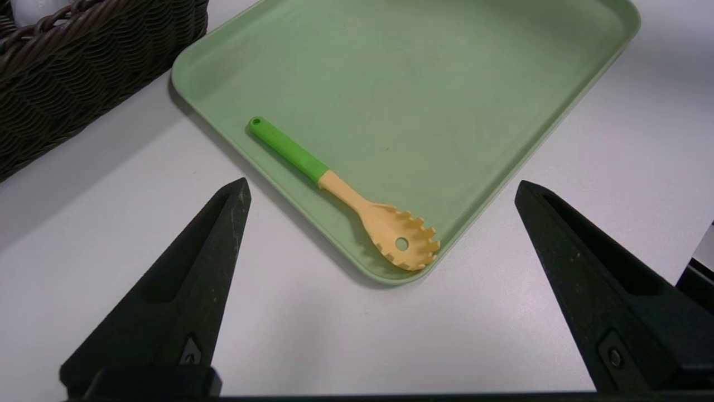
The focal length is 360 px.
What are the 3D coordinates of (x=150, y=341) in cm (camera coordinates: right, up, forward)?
(-3.7, -2.5, 6.4)

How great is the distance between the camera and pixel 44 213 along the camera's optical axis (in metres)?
0.261

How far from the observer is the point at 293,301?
247 mm

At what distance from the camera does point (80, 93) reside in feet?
0.832

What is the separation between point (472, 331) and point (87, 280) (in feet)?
0.874

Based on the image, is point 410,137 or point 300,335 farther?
point 410,137

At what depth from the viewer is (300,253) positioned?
259 mm

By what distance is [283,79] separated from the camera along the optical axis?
0.311m

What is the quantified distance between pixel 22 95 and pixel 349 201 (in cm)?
21.5

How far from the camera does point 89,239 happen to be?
0.255 metres

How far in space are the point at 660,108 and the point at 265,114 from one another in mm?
350

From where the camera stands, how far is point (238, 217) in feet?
0.370

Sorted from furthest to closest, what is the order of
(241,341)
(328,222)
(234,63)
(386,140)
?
(234,63) → (386,140) → (328,222) → (241,341)

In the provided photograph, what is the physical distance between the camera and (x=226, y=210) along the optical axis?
10.3 cm

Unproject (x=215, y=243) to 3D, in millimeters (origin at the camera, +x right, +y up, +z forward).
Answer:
(-36, -10, 92)

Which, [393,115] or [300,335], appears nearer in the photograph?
[300,335]

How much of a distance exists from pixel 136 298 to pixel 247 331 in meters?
0.180

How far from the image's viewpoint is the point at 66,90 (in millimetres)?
242

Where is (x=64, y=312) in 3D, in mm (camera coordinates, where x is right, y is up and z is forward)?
(-194, -73, 237)

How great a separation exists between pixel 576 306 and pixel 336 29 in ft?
1.043

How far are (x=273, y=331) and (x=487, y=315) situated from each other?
0.147 meters

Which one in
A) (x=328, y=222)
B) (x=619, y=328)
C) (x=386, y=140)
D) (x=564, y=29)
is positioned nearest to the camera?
(x=619, y=328)
